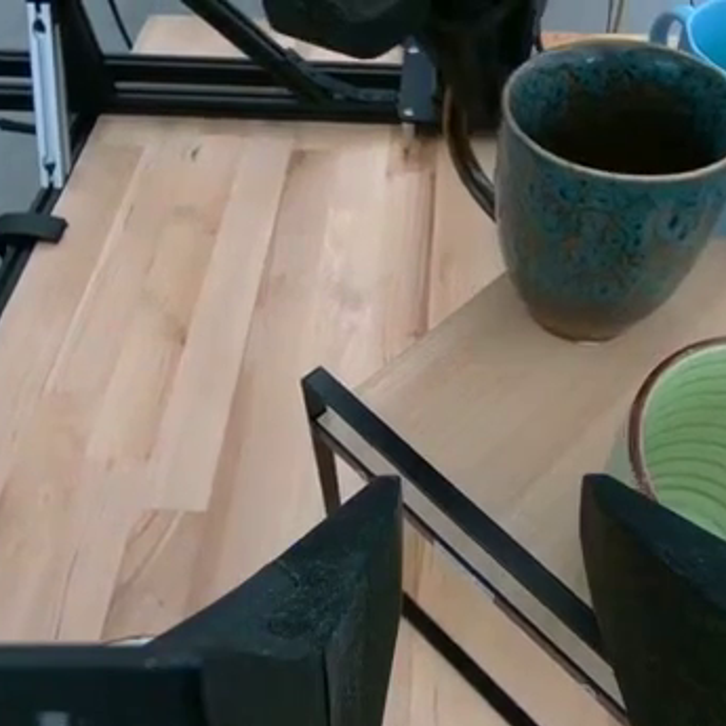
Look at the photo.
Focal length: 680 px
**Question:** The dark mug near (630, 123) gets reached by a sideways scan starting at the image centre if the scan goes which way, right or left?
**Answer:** Right

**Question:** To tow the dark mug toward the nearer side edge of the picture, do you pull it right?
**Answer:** Yes

